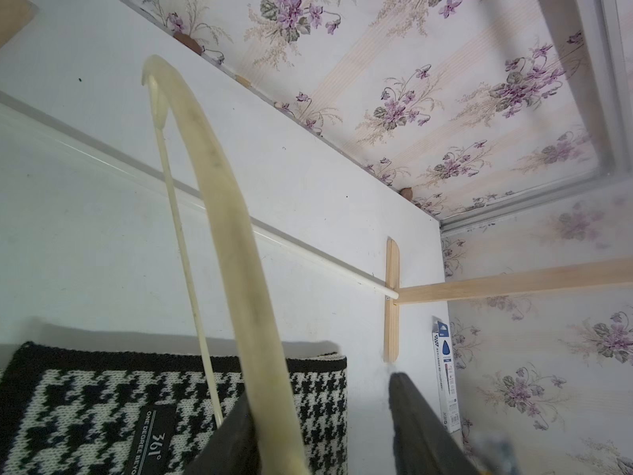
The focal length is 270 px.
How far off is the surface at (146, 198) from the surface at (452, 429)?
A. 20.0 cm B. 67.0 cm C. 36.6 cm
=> B. 67.0 cm
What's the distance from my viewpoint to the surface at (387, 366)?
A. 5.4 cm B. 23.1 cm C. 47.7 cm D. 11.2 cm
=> C. 47.7 cm
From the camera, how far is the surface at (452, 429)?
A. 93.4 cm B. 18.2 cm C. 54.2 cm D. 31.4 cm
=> C. 54.2 cm
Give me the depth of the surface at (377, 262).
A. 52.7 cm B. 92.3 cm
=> A. 52.7 cm
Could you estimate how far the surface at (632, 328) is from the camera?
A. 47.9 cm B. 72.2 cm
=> A. 47.9 cm
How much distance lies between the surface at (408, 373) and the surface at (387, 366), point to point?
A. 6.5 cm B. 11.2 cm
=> A. 6.5 cm
